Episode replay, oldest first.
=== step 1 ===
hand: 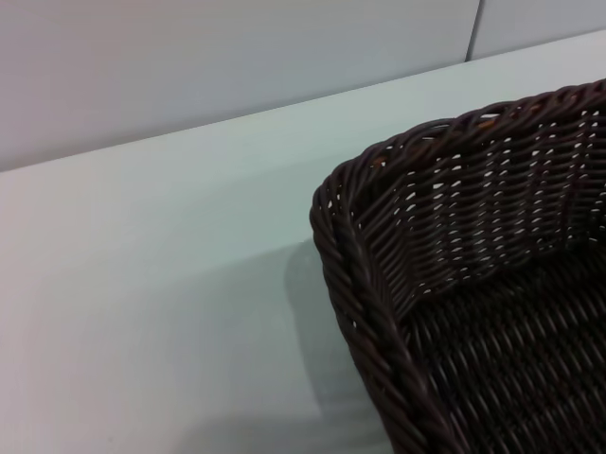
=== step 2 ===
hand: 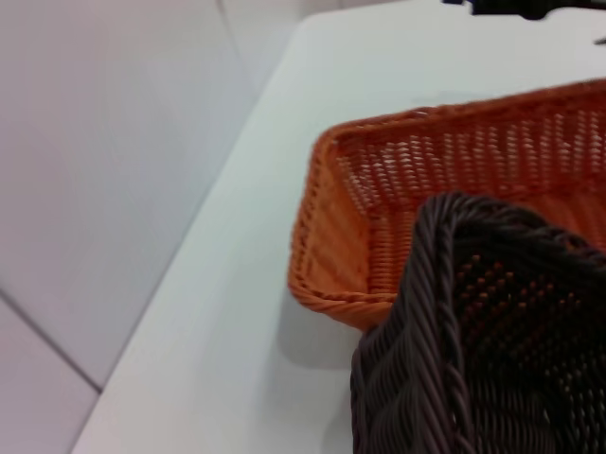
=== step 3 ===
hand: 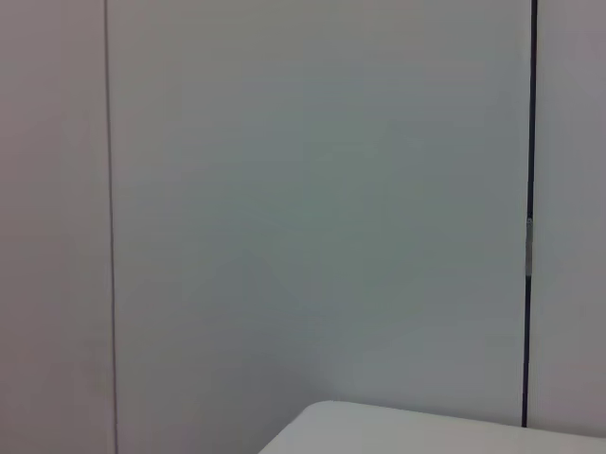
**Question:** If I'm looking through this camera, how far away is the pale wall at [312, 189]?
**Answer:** 500 mm

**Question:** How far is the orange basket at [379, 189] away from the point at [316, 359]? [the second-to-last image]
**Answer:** 178 mm

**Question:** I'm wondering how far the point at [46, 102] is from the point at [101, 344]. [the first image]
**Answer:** 176 mm

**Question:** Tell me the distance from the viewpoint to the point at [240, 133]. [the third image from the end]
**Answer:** 448 mm

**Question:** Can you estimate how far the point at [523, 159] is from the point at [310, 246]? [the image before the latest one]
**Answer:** 220 mm

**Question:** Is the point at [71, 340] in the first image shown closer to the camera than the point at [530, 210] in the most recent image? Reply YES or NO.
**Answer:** YES

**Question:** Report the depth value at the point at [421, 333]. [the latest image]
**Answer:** 479 mm

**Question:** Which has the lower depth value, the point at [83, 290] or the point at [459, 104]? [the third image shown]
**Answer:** The point at [459, 104]

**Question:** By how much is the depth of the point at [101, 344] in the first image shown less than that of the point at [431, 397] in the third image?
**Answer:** 149 mm

